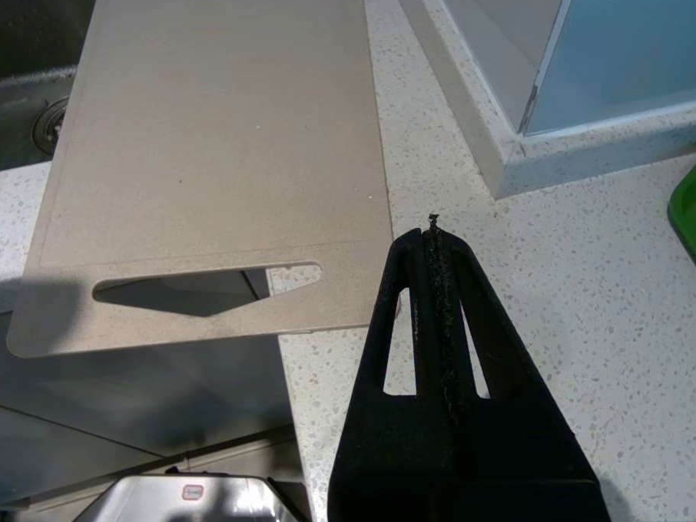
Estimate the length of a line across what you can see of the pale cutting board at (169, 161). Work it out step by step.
True size ~ 24.6 cm
Endpoints: (51, 172), (380, 142)
Size in pixels = sqrt((380 - 51)**2 + (172 - 142)**2) = 330 px
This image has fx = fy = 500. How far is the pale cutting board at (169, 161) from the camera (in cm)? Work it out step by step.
Depth = focal length * true size / size in pixels = 500 * 24.6 / 330 = 37.3 cm
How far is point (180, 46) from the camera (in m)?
0.424
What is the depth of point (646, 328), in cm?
30.6
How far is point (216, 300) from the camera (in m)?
0.330
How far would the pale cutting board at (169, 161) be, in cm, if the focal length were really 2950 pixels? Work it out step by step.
Depth = focal length * true size / size in pixels = 2950 * 24.6 / 330 = 219.9 cm
